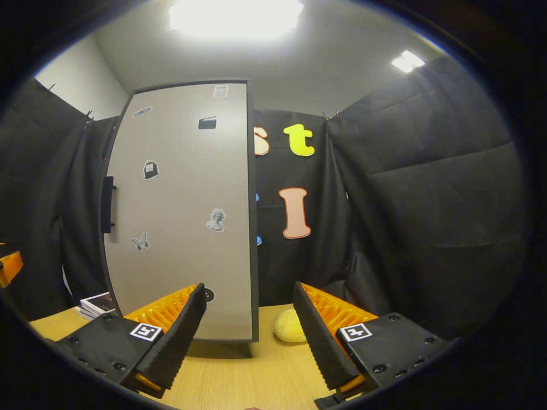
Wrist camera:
the depth at point <315, 136>?
Answer: Looks like 37.6 inches.
What depth does the camera see point <133, 272> at?
Answer: Point <133, 272> sits about 11.4 inches away.
How much distance separates the camera from point <270, 109>?
Answer: It's roughly 39.4 inches from the lens.
please estimate depth for point <269, 299>
Answer: Somewhere near 29.8 inches.
How far is it from point <102, 232> over to point <133, 272>?
Answer: That's roughly 4.8 inches.
Straight-line distance, point <356, 212> to point <269, 299>?
Answer: About 23.7 inches apart.
